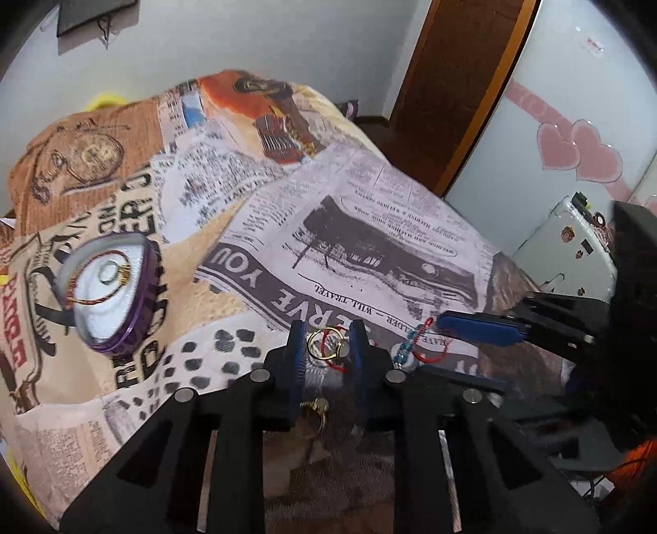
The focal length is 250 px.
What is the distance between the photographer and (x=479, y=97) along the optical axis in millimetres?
1177

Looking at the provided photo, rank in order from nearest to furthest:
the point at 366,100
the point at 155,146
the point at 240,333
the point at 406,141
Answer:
1. the point at 240,333
2. the point at 155,146
3. the point at 366,100
4. the point at 406,141

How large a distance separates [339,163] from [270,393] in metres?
0.289

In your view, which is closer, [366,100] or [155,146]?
[155,146]

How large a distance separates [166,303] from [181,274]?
2.7cm

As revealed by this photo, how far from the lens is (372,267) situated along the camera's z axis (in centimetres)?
19.5

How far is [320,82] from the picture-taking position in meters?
1.355

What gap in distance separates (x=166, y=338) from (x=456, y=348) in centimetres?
19.0

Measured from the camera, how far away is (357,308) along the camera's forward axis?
0.163 meters

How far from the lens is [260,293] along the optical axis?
0.156m

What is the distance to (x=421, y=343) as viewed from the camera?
0.495 feet

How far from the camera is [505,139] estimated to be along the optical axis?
31.43 inches

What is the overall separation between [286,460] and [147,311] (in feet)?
0.476

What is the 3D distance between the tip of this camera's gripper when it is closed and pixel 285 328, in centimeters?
3.2

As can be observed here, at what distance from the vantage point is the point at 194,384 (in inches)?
4.35

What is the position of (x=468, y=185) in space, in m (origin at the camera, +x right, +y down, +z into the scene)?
(0.687, -0.389, 1.068)

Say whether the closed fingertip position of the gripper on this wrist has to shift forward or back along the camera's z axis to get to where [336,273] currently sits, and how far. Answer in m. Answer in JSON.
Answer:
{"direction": "forward", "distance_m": 0.053}

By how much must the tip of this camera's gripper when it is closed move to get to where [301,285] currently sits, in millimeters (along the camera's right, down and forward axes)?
(-19, -21, 40)

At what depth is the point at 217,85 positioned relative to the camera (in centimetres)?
48.3

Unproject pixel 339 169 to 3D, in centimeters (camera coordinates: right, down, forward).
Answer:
(1.3, -11.7, 29.4)

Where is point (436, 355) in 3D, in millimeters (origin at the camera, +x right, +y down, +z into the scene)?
(68, 58, 143)

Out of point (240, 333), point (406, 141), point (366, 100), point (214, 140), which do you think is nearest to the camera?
point (240, 333)

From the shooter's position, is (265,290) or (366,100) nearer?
(265,290)

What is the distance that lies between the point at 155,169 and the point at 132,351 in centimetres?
22.0

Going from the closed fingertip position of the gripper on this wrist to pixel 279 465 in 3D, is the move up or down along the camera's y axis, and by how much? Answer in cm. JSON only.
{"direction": "down", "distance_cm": 6.4}

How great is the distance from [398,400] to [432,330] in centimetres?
10.1
